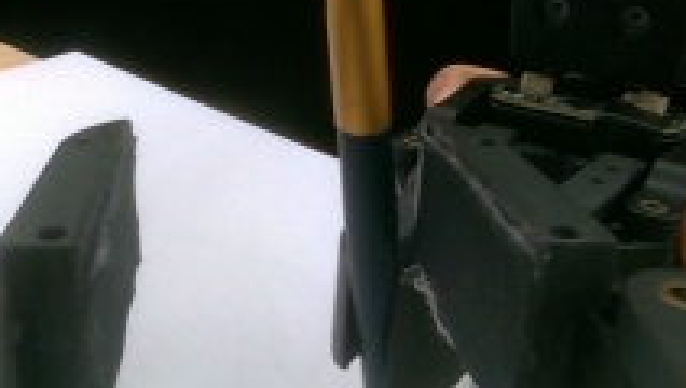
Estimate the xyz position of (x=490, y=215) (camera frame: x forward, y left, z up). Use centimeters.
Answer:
(8.4, -1.6, -0.2)

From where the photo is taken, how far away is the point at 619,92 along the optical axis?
0.20 meters

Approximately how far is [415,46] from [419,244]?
1097 mm

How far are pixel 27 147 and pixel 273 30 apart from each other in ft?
2.90

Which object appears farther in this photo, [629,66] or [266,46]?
[266,46]

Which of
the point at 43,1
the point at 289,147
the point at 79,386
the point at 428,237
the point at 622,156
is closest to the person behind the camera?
the point at 79,386

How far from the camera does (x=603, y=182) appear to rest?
0.550ft

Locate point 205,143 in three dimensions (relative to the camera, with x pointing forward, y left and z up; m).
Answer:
(0.504, 0.101, 0.036)

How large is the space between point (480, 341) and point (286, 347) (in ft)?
0.84

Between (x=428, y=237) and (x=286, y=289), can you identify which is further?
(x=286, y=289)

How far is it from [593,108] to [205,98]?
1203 mm

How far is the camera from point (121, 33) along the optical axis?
1.34m

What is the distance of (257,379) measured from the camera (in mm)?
306

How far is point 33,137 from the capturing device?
1.385 ft

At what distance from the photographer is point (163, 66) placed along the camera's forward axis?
1340 mm

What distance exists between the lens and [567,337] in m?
0.08

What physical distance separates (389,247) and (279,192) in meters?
0.37

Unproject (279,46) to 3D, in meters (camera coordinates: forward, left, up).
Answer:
(1.255, 0.116, 0.266)

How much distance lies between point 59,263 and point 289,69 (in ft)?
4.01

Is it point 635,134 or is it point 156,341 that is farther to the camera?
point 156,341

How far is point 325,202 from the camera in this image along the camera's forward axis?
1.587 ft

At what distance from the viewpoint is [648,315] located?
70 mm

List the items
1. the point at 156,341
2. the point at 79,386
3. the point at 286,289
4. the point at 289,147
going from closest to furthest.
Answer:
the point at 79,386
the point at 156,341
the point at 286,289
the point at 289,147
